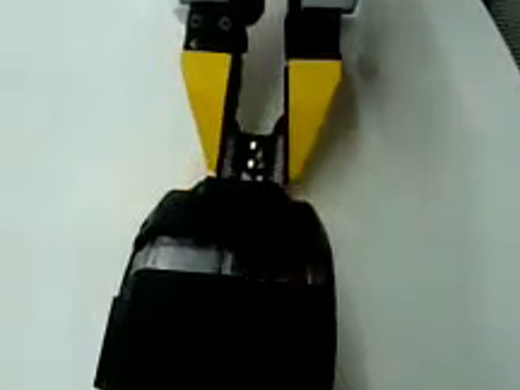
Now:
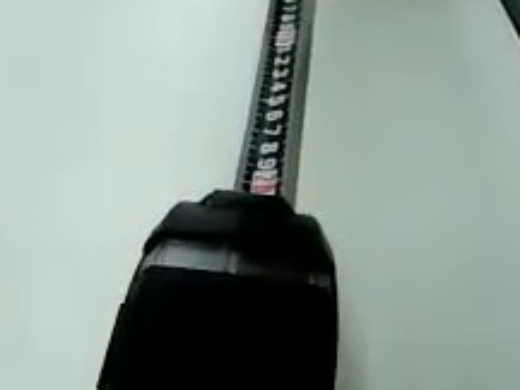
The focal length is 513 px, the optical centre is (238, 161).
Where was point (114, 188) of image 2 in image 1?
[98, 178]
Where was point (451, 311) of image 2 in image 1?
[436, 276]
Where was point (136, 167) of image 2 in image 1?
[117, 156]
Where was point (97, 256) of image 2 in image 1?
[85, 244]
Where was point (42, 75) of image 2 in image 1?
[20, 74]
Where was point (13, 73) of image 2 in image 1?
out of view
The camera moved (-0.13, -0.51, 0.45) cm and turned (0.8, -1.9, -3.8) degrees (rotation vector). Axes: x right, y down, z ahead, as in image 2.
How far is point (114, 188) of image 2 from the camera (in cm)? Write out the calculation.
In image 1: (98, 178)
Lens distortion: small
With the camera's turn undone = (98, 178) rotated by (-0.8, 1.9, 3.8) degrees = (115, 176)
Parallax in y = 176 - 188 = -12 px
Pixels from centre = 176 - 161 = 15 px
Depth = (focal length * move down - pixels from centre * move ahead) / parallax = (513 * (-0.51) - 15 * 0.45) / (-12) = (-261.63 - 6.75) / (-12) = -268.38 / (-12) = 22.4 cm
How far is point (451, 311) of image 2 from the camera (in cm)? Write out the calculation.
In image 1: (436, 276)
Lens distortion: too large to triangulate
Depth: about 18.0 cm
